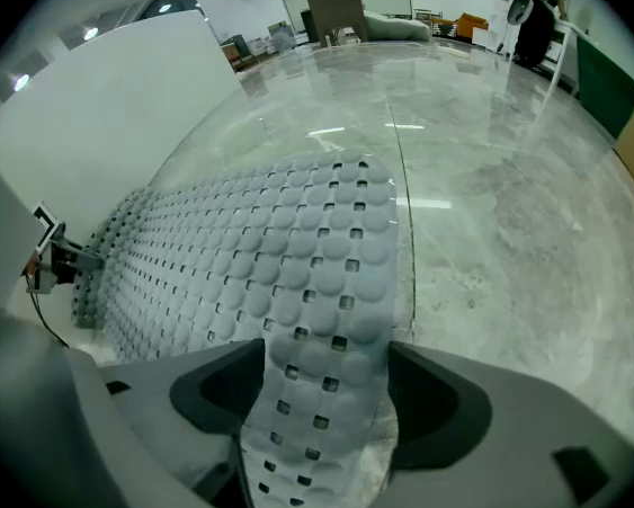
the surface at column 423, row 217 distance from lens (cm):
12.5
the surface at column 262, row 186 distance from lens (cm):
19.3
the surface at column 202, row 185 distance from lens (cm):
25.2
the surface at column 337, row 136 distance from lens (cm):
20.3
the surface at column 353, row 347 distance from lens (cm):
10.6
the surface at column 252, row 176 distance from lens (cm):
21.0
